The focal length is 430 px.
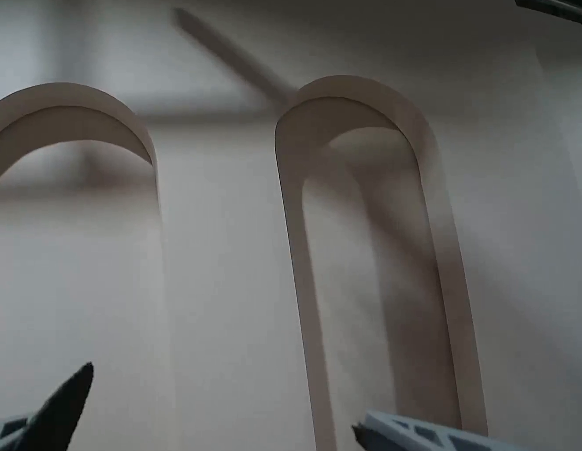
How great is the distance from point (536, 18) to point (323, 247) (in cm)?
231.3

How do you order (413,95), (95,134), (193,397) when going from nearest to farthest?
1. (193,397)
2. (95,134)
3. (413,95)

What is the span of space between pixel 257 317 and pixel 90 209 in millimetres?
844

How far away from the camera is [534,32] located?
2.851m

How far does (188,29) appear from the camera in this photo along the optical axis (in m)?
1.891

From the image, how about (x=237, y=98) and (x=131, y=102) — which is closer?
(x=131, y=102)

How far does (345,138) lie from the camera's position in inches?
85.77

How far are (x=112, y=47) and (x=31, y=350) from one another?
130.8cm

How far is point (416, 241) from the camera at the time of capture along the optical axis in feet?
6.980

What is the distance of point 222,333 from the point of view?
1.560m

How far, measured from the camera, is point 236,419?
1.486 metres

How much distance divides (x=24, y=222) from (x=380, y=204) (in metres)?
1.609

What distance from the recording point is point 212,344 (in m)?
1.538

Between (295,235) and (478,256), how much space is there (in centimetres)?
81.5

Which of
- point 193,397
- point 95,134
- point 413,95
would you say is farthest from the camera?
point 413,95

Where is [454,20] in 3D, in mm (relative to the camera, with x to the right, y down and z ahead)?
(876, -1096, 2377)

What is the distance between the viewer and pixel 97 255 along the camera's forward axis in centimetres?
168.1

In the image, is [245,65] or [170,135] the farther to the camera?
[245,65]

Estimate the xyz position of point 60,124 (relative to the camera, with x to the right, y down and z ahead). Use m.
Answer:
(-1.000, -0.468, 1.793)

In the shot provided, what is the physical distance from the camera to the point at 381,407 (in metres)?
1.847

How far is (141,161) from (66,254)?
522mm

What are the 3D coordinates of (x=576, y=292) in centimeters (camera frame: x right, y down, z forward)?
(141.2, 30.2, 210.0)

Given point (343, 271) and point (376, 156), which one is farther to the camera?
point (376, 156)
